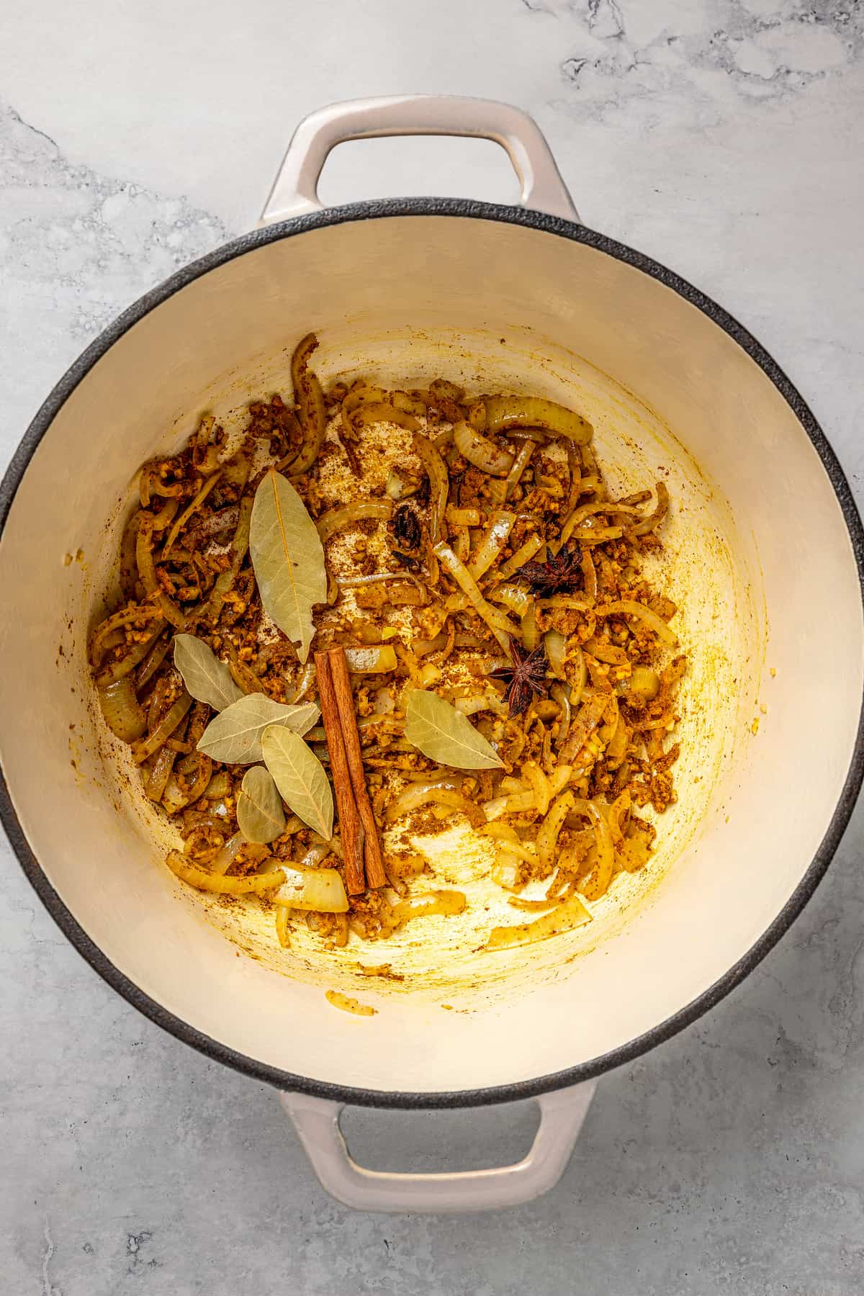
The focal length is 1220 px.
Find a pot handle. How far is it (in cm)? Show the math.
Location: (417, 123)
Edge pixels: (288, 149), (547, 144)
Apparent size = √((547 − 288)² + (149 − 144)²) = 259 px
Real size ≈ 7.4 cm
Depth = focal length × real size / apparent size = 1220 × 7.4 / 259 = 34.9 cm
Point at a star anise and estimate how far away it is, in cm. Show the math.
Location: (523, 677)
Edge pixels: (517, 714), (526, 648)
Apparent size = √((526 − 517)² + (714 − 648)²) = 67 px
Real size ≈ 2.3 cm
Depth = focal length × real size / apparent size = 1220 × 2.3 / 67 = 41.9 cm
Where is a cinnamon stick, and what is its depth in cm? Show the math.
Location: (356, 765)
Edge pixels: (335, 648), (380, 884)
Apparent size = √((380 − 335)² + (884 − 648)²) = 240 px
Real size ≈ 8.3 cm
Depth = focal length × real size / apparent size = 1220 × 8.3 / 240 = 42.2 cm
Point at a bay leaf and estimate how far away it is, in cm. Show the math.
Location: (288, 559)
Edge pixels: (272, 468), (303, 660)
Apparent size = √((303 − 272)² + (660 − 468)²) = 194 px
Real size ≈ 6.6 cm
Depth = focal length × real size / apparent size = 1220 × 6.6 / 194 = 41.5 cm
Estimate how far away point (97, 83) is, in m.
0.421
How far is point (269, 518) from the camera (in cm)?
41.4
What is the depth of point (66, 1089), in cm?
43.3
